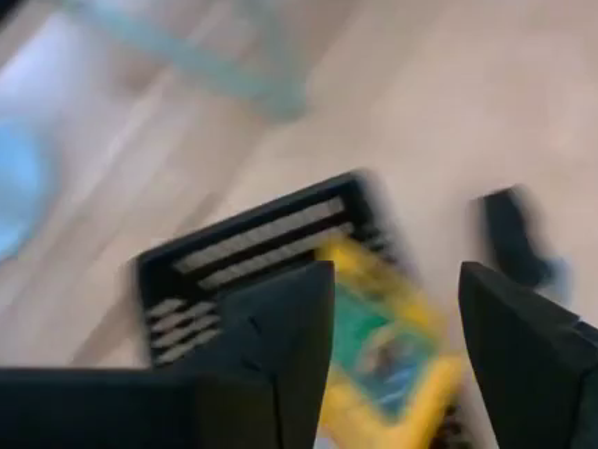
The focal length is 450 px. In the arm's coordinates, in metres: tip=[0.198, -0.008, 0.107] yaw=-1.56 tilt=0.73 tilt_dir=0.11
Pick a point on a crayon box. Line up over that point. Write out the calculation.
Crayon box: at (385, 345)
Spot straight below the gripper: (397, 317)
Gap right in the image ≈ -0.005 m
Gap up in the image ≈ -0.010 m
Image right, in the arm's axes = (cos(yaw), sin(yaw)) = (cos(-1.56), sin(-1.56)) = (0.011, -1.000)
Image up, in the arm's axes = (-sin(yaw), cos(yaw)) = (1.000, 0.011)
Move = gap right * image right + gap up * image up = -0.005 * (0.011, -1.000) + (-0.010) * (1.000, 0.011) = (-0.010, 0.005) m
New position = tip + move = (0.198, -0.008) + (-0.010, 0.005) = (0.188, -0.003) m
Distance to move = sqrt((-0.010)^2 + 0.005^2) = 0.011 m
Lined up before the move (within 0.02 m)? 0.011 < 0.02, so yes
